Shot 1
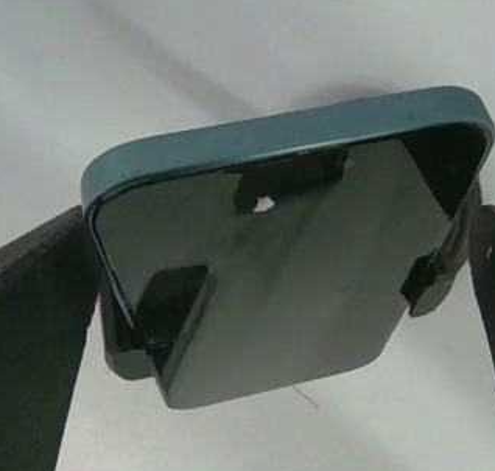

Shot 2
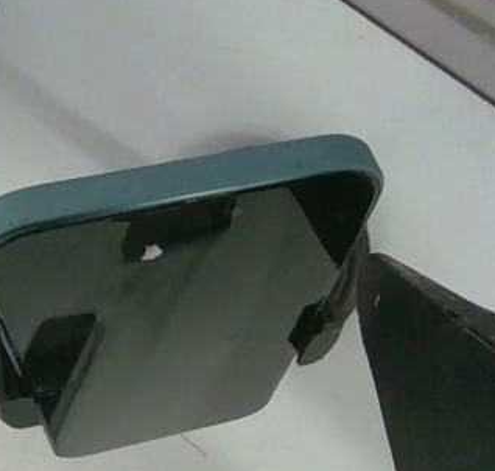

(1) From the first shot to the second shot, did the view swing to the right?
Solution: yes
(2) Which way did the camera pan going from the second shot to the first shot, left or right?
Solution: left
